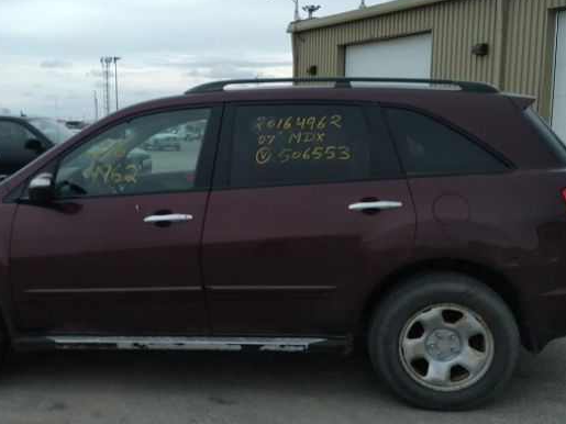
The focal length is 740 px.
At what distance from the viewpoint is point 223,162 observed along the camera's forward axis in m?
4.13

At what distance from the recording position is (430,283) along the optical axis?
159 inches

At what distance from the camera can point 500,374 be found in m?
4.07

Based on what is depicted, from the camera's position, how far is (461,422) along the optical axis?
4031 mm

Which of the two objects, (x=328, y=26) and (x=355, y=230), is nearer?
(x=355, y=230)

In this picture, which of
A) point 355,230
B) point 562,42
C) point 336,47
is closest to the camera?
point 355,230

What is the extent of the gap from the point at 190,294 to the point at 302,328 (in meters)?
0.65

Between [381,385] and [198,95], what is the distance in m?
2.05

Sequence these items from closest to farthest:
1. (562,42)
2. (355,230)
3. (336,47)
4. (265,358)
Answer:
(355,230)
(265,358)
(562,42)
(336,47)

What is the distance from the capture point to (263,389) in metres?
4.45

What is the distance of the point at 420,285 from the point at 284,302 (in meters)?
0.73

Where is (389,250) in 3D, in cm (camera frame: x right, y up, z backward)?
(56, -21, -398)

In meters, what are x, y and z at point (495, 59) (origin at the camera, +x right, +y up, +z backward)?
(4.92, 3.55, -17.99)

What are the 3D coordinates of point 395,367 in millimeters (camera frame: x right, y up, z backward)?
(600, -840, -4093)

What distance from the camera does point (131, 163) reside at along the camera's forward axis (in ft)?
13.7

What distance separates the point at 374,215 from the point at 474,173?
590 millimetres

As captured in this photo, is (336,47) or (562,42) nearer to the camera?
(562,42)

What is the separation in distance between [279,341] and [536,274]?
1.39m

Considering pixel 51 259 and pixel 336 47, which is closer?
pixel 51 259

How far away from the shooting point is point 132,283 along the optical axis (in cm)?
406

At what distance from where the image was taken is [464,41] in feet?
61.9

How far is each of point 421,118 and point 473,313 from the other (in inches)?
42.9

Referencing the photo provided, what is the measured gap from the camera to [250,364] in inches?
192
